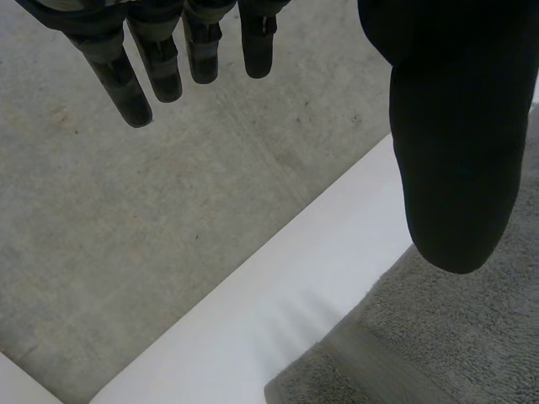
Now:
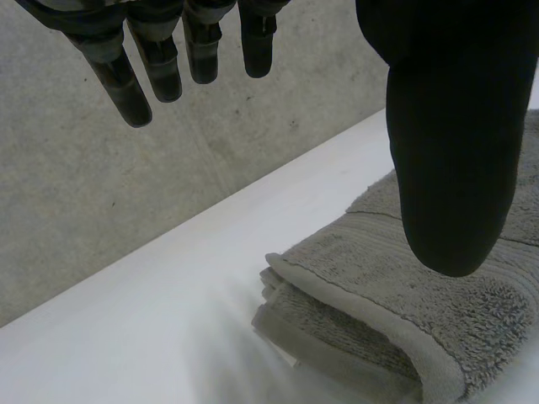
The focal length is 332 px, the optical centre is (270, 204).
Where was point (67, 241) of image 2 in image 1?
[162, 281]
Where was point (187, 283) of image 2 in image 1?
[296, 307]
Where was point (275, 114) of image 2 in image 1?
[336, 114]
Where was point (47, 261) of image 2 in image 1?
[147, 303]
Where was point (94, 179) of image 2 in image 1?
[175, 216]
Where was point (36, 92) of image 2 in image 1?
[110, 143]
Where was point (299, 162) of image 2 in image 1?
[371, 158]
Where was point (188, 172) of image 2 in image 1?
[261, 191]
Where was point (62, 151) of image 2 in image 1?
[142, 194]
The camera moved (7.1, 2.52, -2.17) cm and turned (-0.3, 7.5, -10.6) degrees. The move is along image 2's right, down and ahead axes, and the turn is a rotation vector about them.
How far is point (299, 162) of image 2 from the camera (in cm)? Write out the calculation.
Same point in image 1: (371, 158)
Lens distortion: small
Without the rotation = (371, 158) rotated by (0.3, -7.5, 10.6) degrees = (332, 173)
Parallax in x = 332 - 299 = 33 px
Pixels from centre = 332 - 270 = 62 px
Depth = (focal length * move right - pixels from centre * move ahead) / parallax = (332 * 7.1 - 62 * (-2.17)) / 33 = (2357.2 - (-134.54)) / 33 = 2491.74 / 33 = 75.5 cm
